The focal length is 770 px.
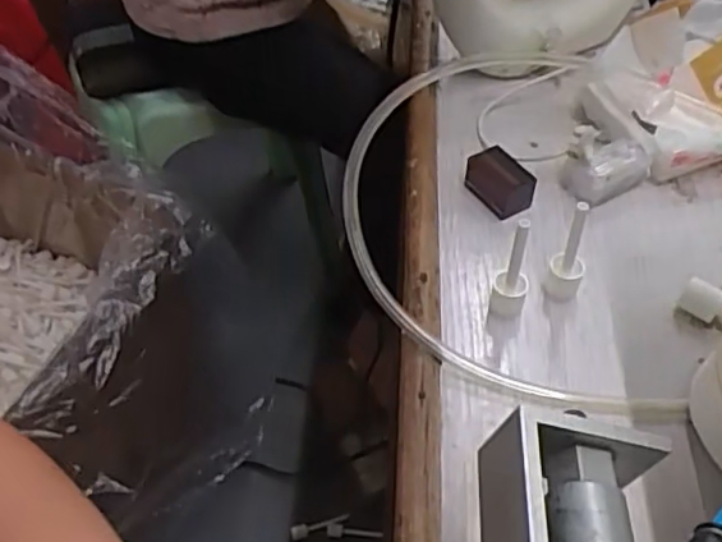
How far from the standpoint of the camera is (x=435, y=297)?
1.363ft

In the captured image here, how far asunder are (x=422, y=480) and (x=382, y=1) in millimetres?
792

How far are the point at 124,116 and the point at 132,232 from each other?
1.038 ft

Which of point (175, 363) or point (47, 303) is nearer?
point (175, 363)

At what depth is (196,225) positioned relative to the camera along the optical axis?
0.82 metres

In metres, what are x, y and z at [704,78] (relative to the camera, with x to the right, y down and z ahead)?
(0.220, -0.123, 0.488)

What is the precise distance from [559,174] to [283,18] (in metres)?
0.56

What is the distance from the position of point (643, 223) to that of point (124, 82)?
0.80 meters

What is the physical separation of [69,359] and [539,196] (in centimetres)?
45.3

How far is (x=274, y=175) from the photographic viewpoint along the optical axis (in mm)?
1494

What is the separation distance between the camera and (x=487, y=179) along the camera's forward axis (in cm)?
46.6

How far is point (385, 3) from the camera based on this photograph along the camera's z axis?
99.7cm

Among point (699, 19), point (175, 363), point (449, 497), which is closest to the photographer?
point (449, 497)

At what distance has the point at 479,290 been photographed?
424 mm

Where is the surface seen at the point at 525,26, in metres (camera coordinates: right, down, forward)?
(0.118, -0.175, 0.550)

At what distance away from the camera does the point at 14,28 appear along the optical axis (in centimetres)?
127.0

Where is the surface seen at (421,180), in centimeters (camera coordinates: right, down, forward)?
(3.7, -5.6, 47.6)

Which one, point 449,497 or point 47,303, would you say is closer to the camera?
point 449,497

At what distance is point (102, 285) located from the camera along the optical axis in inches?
29.10

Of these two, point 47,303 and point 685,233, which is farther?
point 47,303

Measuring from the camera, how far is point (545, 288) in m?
0.42

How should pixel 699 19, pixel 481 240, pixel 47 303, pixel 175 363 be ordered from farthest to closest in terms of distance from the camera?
pixel 47 303, pixel 175 363, pixel 699 19, pixel 481 240

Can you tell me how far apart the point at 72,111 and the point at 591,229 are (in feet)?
2.49
